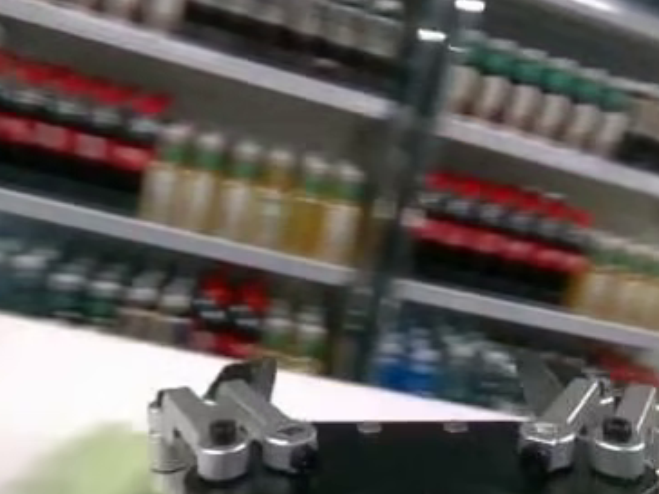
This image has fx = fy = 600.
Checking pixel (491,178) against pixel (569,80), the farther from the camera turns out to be pixel (491,178).
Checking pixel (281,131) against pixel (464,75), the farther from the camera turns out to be pixel (281,131).
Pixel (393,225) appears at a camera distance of 1.2 metres.
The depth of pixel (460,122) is 1.3 metres.
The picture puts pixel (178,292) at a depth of 1.3 metres.
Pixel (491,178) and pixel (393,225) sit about 0.5 metres from each other.
